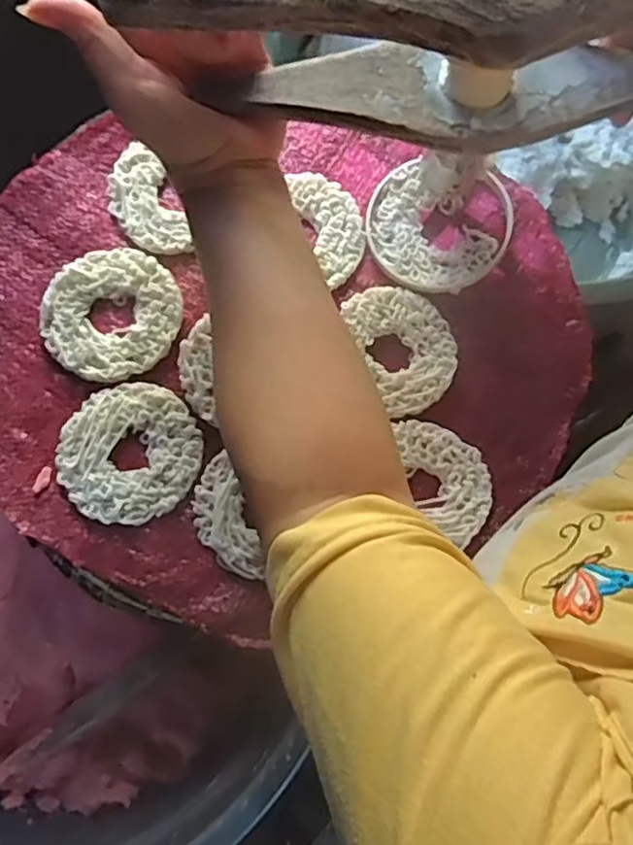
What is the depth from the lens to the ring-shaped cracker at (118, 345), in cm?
39.2
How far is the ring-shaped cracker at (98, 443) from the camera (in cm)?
37.3
